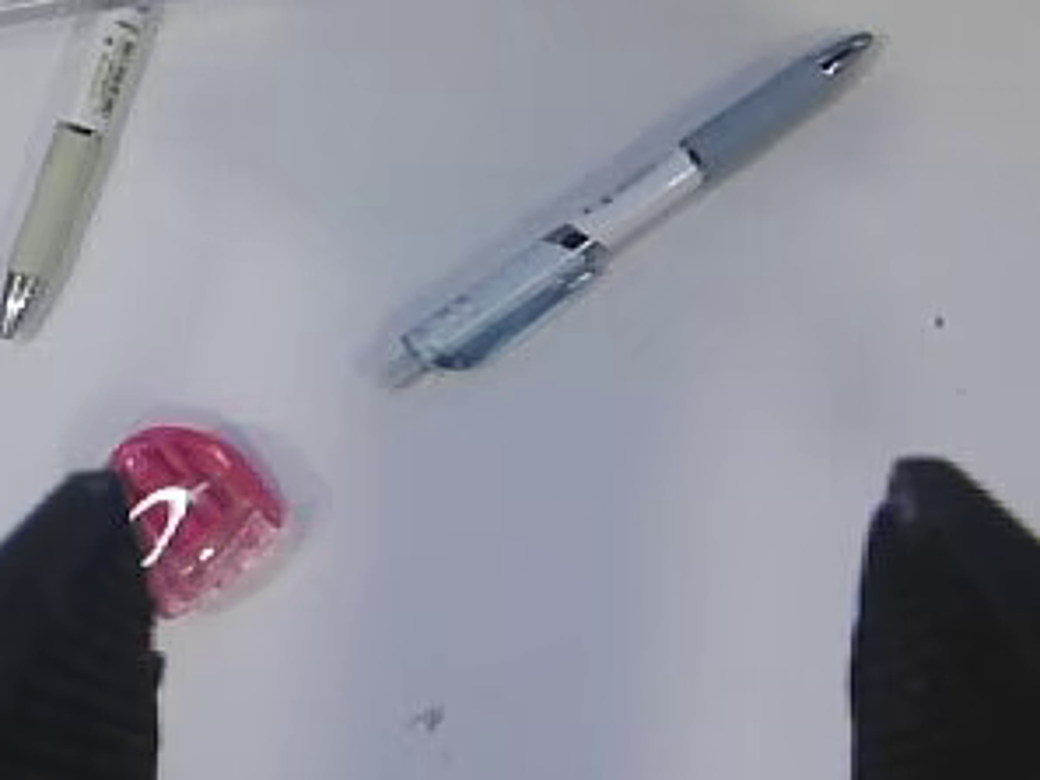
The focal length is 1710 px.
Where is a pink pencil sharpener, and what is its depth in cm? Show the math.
Pixel: (194, 515)
Endpoints: (178, 424), (232, 587)
Size in the image = √((232 − 178)² + (587 − 424)²) = 172 px
Physical size ≈ 4.0 cm
Depth = focal length × physical size ÷ size in the image = 1710 × 4.0 ÷ 172 = 39.8 cm
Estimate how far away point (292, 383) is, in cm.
42.3
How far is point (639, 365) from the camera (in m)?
0.417
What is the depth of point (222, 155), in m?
0.439
